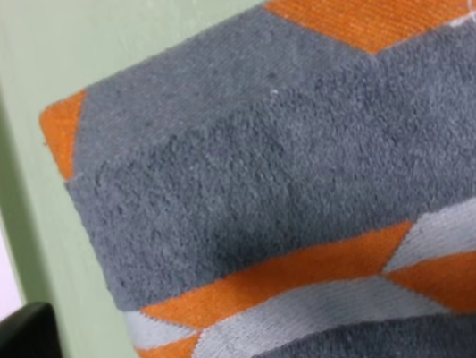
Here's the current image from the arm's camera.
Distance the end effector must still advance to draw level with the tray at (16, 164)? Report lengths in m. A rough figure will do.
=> 0.12 m
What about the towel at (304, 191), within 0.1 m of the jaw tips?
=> Yes
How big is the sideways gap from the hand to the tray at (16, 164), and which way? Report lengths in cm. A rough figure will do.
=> 10 cm to the left
